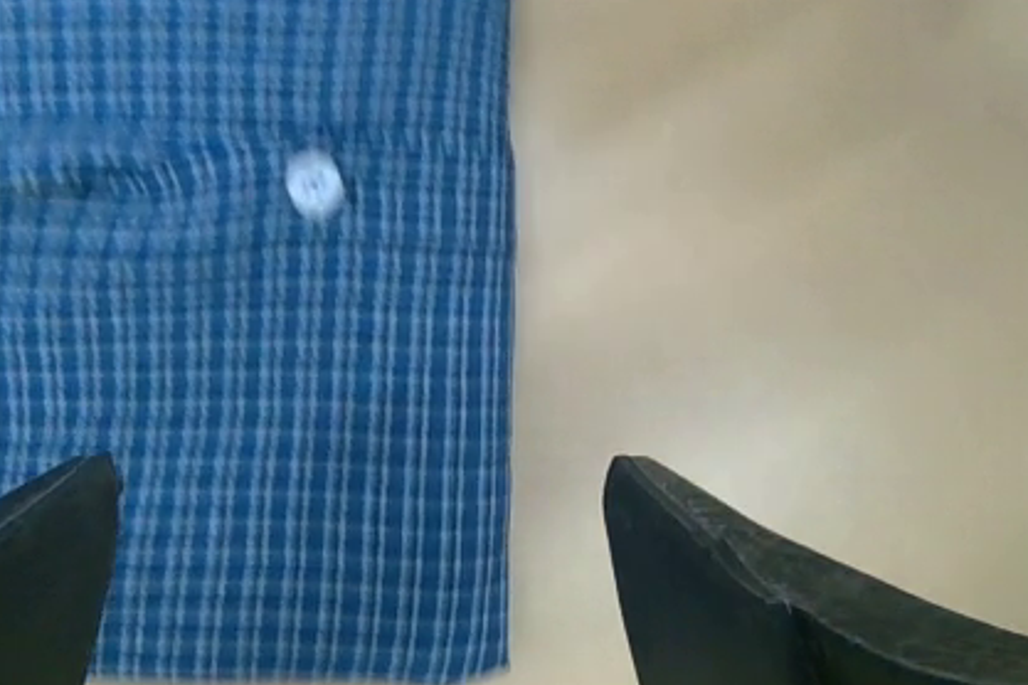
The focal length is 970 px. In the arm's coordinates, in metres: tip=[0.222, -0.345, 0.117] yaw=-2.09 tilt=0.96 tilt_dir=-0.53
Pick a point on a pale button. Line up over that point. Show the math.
Pale button: pixel (319, 195)
Spot straight below the gripper: (372, 464)
Offset right in the image ~ -0.011 m
Offset up in the image ~ 0.063 m
Image right, in the arm's axes = (cos(yaw), sin(yaw)) = (cos(-2.09), sin(-2.09)) = (-0.496, -0.868)
Image up, in the arm's axes = (-sin(yaw), cos(yaw)) = (0.868, -0.496)
Move = offset right * image right + offset up * image up = -0.011 * (-0.496, -0.868) + 0.063 * (0.868, -0.496) = (0.060, -0.022) m
Goal = tip + move = (0.222, -0.345) + (0.060, -0.022) = (0.282, -0.367) m
Distance to move = sqrt(0.060**2 + (-0.022)**2) = 0.064 m
Lined up already (within 0.02 m)? 0.064 >= 0.02, so no
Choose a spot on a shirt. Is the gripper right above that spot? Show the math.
Shirt: pixel (55, 109)
Spot straight below the gripper: (372, 464)
Offset right in the image ~ -0.076 m
Offset up in the image ~ 0.086 m
Image right, in the arm's axes = (cos(yaw), sin(yaw)) = (cos(-2.09), sin(-2.09)) = (-0.496, -0.868)
Image up, in the arm's axes = (-sin(yaw), cos(yaw)) = (0.868, -0.496)
Move = offset right * image right + offset up * image up = -0.076 * (-0.496, -0.868) + 0.086 * (0.868, -0.496) = (0.112, 0.023) m
Goal = tip + move = (0.222, -0.345) + (0.112, 0.023) = (0.334, -0.322) m
Distance to move = sqrt(0.112**2 + 0.023**2) = 0.114 m
Lined up (within 0.02 m)? 0.114 >= 0.02, so no
